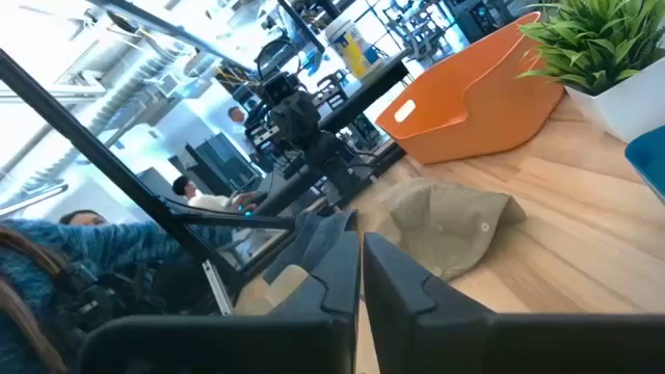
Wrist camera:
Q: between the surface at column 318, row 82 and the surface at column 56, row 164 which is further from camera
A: the surface at column 56, row 164
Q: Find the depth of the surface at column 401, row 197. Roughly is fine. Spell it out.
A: forty-five centimetres
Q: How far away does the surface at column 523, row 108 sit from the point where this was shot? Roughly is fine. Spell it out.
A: forty-four centimetres
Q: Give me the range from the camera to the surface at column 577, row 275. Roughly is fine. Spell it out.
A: twenty-seven centimetres
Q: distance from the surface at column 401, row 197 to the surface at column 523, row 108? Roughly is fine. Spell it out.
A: twenty centimetres
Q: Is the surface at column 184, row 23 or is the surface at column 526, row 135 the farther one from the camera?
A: the surface at column 184, row 23
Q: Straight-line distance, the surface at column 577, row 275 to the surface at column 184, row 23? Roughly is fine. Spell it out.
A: four hundred thirty-nine centimetres
